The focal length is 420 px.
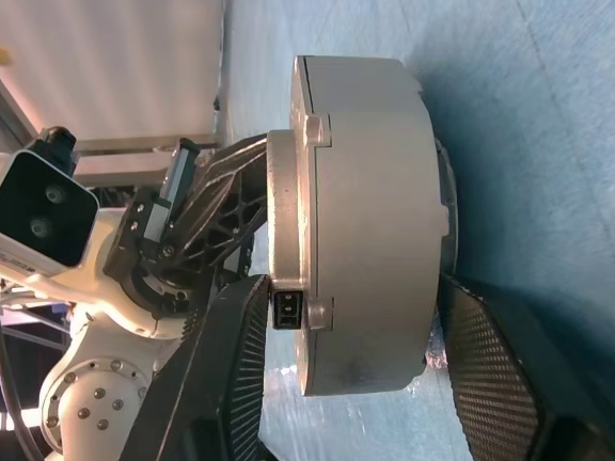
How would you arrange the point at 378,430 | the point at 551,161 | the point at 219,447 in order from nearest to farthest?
the point at 219,447, the point at 551,161, the point at 378,430

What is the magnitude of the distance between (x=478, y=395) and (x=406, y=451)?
0.308 feet

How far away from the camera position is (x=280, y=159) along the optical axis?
10.9 cm

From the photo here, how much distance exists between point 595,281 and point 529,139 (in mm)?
31

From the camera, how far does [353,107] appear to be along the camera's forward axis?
9.6cm

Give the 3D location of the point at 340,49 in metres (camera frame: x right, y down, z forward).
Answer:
(0.015, -0.082, 0.193)

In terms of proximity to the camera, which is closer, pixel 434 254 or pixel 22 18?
pixel 434 254

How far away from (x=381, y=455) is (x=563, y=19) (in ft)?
0.567

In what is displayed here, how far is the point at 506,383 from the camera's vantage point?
0.066 meters

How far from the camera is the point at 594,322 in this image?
74mm

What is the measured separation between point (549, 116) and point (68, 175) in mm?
198

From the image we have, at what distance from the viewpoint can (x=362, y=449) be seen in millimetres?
207

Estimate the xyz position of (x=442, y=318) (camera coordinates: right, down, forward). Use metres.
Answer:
(0.032, 0.021, 0.098)

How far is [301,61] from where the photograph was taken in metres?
0.111

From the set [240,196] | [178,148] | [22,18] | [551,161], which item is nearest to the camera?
[551,161]

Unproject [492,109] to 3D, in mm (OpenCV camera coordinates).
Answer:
(41, -27, 95)

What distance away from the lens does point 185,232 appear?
16.8cm

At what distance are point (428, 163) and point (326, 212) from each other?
0.025 metres

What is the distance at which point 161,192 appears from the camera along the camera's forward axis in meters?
0.203

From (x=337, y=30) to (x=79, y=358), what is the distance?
21.1cm

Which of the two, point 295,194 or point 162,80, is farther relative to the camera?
point 162,80

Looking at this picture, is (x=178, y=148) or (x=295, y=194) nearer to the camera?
(x=295, y=194)

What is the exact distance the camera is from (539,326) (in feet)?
0.234
